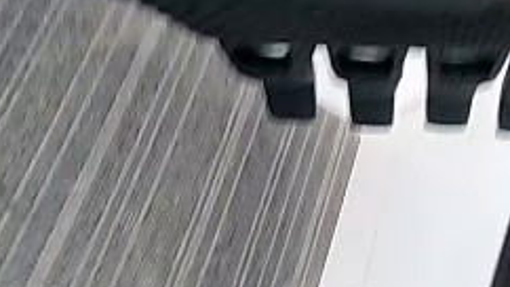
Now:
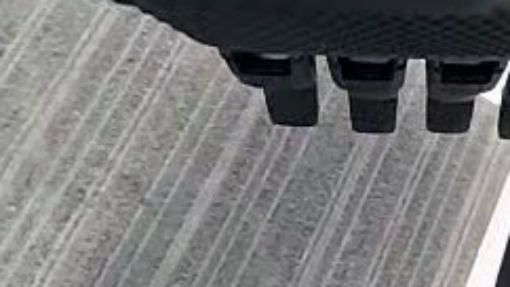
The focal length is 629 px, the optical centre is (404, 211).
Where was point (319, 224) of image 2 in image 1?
[190, 224]
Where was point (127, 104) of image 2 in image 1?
out of view
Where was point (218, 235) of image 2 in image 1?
[92, 238]
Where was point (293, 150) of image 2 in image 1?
[160, 154]
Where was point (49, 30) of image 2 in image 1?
out of view
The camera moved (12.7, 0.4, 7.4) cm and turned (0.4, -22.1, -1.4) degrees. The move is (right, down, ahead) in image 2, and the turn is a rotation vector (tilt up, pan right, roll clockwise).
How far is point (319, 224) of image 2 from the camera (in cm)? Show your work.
In image 1: (190, 224)
Lens distortion: small
Without the rotation = (190, 224) rotated by (-0.4, 22.1, 1.4) degrees = (440, 226)
Disparity in x = 440 - 319 = 121 px
Pixels from centre = 440 - 404 = 36 px
Depth = (focal length * move right - pixels from centre * move ahead) / disparity = (629 * 12.7 - 36 * 7.4) / 121 = (7988.3 - 266.4) / 121 = 7721.9 / 121 = 63.8 cm
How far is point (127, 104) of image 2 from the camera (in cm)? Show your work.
In image 1: out of view, so can't triangulate
Estimated depth: about 59.1 cm
